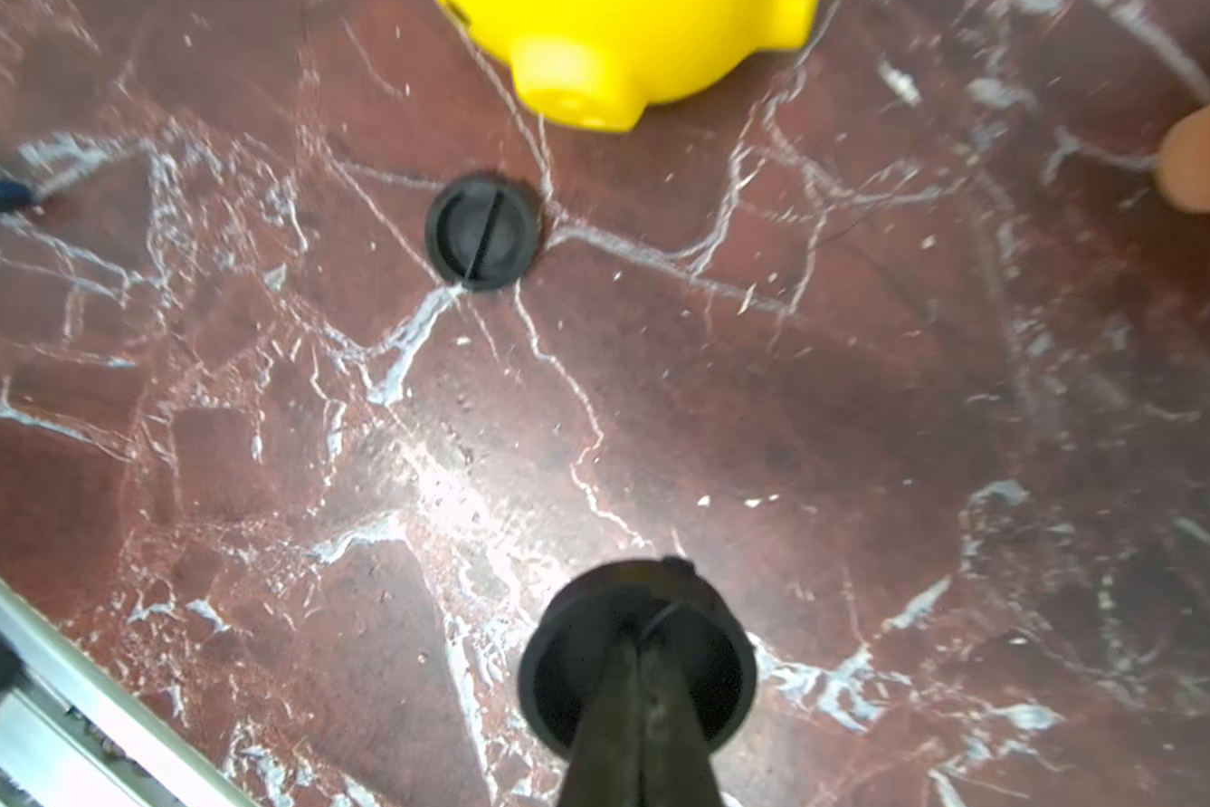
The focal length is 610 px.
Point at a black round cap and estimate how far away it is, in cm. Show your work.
Location: (482, 220)
Edges: (426, 231), (539, 231)
Span in the image = 539 - 426 = 113 px
Real span ≈ 3.6 cm
Depth = focal length * real span / span in the image = 610 * 3.6 / 113 = 19.4 cm
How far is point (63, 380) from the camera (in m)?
0.205
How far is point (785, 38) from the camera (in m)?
0.152
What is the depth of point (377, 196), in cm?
20.1
